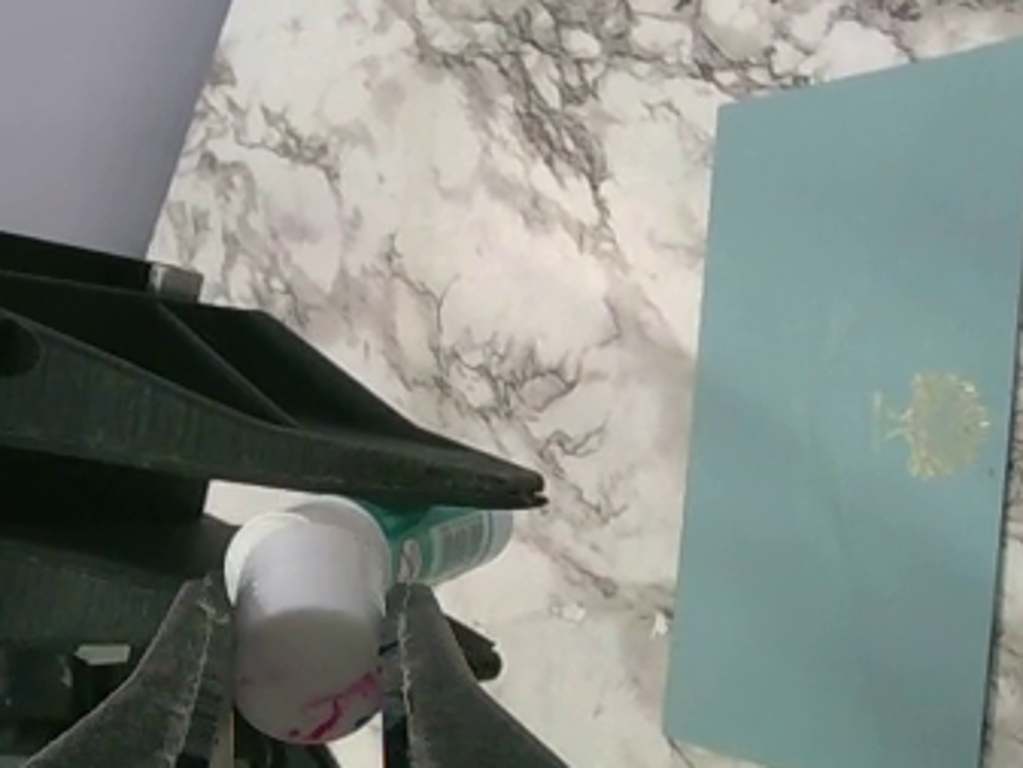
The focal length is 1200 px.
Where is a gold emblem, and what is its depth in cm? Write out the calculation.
Position in the image: (939, 426)
Opposite edges: (911, 384), (952, 472)
Size in pixels = sqrt((952 - 911)^2 + (472 - 384)^2) = 97 px
Real size: about 2.8 cm
Depth = focal length * real size / size in pixels = 1200 * 2.8 / 97 = 34.6 cm
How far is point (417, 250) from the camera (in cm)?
55.4
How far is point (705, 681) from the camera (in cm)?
40.0
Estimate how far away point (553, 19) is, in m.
0.49
